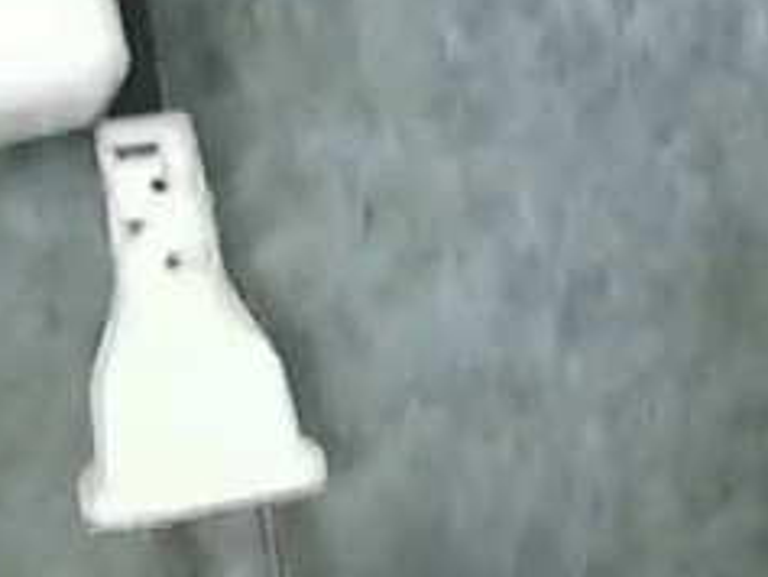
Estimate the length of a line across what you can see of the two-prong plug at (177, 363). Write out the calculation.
True size ~ 4.1 cm
Endpoints: (125, 117), (209, 513)
Size in the image = sqrt((209 - 125)**2 + (513 - 117)**2) = 405 px
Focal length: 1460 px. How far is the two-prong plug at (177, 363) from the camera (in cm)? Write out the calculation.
Distance = focal length * true size / size in the image = 1460 * 4.1 / 405 = 14.8 cm
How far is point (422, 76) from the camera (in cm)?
16.5
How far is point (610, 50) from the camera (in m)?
0.174
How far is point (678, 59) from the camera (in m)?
0.177
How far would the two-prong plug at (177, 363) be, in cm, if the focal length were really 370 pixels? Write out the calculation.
Distance = focal length * true size / size in the image = 370 * 4.1 / 405 = 3.7 cm
